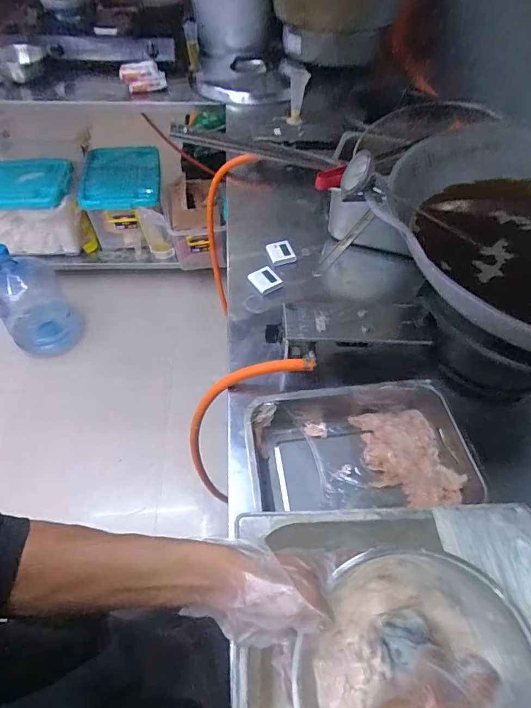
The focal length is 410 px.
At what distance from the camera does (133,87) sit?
1.520 metres

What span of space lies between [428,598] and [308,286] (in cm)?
61.7

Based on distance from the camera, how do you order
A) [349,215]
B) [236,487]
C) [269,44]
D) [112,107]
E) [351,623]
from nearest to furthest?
[351,623], [236,487], [349,215], [112,107], [269,44]

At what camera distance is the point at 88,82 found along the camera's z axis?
174.8 centimetres

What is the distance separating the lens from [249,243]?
0.968m

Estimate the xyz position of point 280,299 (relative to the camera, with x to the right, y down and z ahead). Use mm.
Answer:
(30, -110, 834)

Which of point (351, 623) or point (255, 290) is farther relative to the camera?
point (255, 290)

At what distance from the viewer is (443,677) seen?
0.292m

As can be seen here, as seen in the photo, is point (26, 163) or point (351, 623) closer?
point (351, 623)

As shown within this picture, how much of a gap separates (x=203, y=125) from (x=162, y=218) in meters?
0.422

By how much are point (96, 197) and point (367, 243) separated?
139.4 cm

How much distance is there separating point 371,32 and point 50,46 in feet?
4.540

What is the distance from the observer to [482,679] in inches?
11.68

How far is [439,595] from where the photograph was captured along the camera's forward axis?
0.383 metres

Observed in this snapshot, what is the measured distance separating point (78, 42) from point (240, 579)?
6.572 ft

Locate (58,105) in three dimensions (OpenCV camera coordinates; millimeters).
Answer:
(-771, -926, 1525)

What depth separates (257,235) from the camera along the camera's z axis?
38.53 inches

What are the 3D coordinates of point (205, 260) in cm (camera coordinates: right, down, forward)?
(-29.2, -46.1, 200.8)

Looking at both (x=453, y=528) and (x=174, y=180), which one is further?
(x=174, y=180)

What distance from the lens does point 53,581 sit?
319mm

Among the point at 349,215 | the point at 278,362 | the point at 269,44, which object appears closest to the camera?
the point at 278,362

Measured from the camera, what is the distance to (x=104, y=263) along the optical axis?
207.5 centimetres

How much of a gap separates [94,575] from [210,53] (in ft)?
6.638
